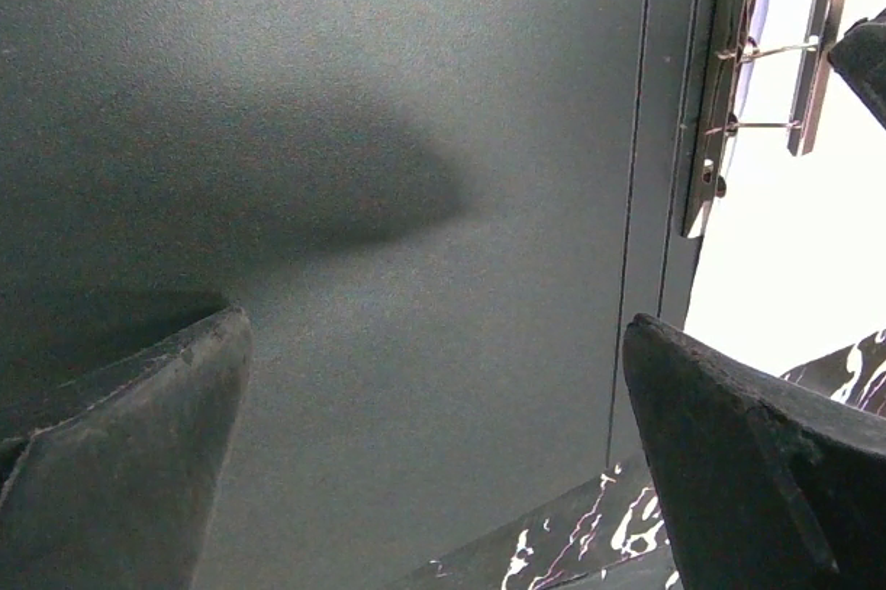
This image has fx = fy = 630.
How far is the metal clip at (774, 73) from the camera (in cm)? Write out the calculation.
Actual size ≈ 3.5 cm
Endpoints: (708, 62), (827, 82)
Apparent size = √((827 - 708)² + (82 - 62)²) = 121 px
Depth = focal length · actual size / apparent size = 630 · 3.5 / 121 = 18.2 cm
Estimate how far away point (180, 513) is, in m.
0.110
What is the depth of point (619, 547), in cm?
30.9
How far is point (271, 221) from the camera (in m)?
0.149
